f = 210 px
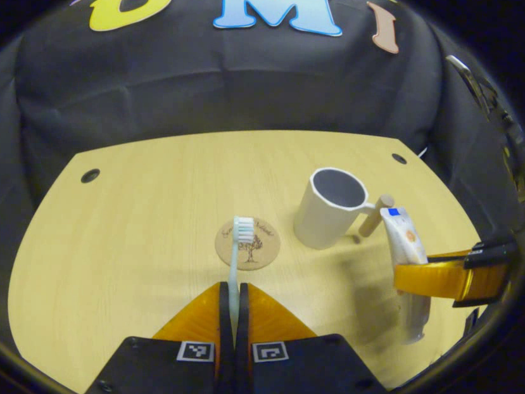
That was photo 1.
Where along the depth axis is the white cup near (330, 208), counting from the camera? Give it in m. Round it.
It's roughly 0.21 m from the lens.

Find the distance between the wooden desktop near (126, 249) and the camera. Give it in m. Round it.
The depth is 0.24 m.

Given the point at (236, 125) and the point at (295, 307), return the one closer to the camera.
Closer: the point at (295, 307)

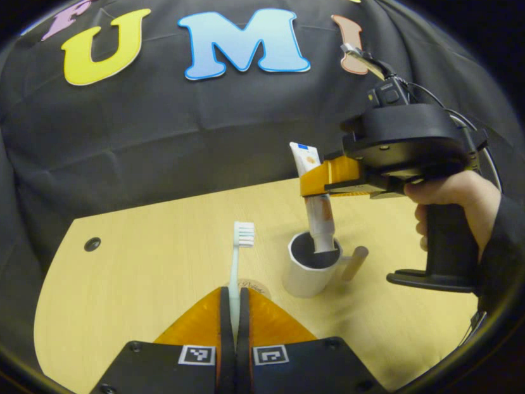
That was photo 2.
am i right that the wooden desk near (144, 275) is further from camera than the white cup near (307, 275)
yes

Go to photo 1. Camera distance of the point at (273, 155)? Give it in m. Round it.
The camera is 0.43 m from the point at (273, 155).

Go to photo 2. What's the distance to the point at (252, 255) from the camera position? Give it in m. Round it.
0.40 m or so.

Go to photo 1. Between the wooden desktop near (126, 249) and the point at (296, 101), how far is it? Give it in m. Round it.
About 0.61 m apart.

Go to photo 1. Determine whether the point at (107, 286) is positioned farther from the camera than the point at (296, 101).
no

